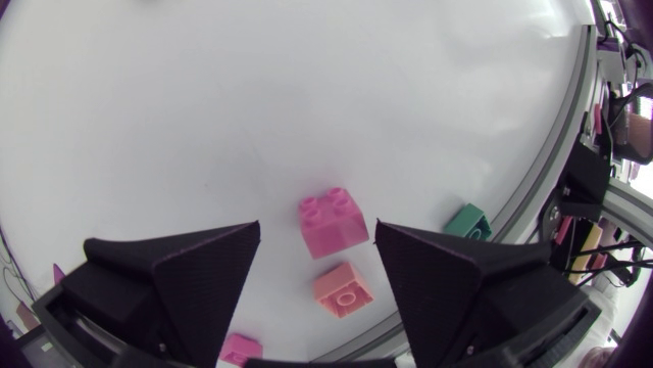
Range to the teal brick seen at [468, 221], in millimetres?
It's about 141 millimetres away.

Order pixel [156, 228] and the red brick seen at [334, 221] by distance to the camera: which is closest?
The red brick seen at [334, 221], I think.

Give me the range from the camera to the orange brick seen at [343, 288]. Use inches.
Looks like 5 inches.

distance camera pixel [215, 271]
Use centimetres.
Its depth is about 7 centimetres.

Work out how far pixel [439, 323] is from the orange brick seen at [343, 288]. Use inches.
That's roughly 4 inches.

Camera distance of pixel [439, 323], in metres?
It's roughly 0.05 metres from the lens.

